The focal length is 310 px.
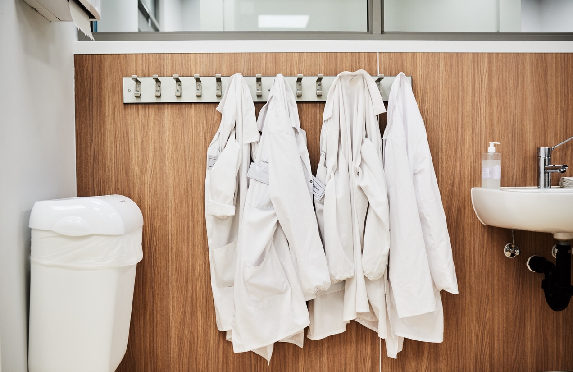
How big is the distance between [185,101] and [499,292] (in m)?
1.61

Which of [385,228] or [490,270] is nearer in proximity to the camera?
[385,228]

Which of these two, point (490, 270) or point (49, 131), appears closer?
point (49, 131)

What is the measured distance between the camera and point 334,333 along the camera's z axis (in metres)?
1.23

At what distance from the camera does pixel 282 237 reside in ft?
3.81

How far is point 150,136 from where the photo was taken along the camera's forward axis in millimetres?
1312

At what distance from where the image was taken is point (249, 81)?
130cm

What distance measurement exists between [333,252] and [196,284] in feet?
2.01

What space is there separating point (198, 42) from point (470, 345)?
1769 millimetres

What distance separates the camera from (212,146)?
1230 millimetres

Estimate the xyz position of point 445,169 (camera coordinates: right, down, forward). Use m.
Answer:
(0.70, -0.07, 1.38)

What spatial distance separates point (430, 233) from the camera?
1164mm

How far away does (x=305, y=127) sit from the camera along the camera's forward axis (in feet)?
4.39

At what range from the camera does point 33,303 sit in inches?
37.4

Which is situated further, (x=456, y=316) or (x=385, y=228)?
(x=456, y=316)

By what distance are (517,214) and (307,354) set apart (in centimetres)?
100

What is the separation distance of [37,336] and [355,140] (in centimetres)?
123

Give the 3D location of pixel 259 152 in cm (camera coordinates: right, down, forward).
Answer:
(-10, -13, 117)

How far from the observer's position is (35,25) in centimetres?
106

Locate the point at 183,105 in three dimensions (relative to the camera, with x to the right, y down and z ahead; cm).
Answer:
(-44, -34, 131)

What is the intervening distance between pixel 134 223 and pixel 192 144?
423mm
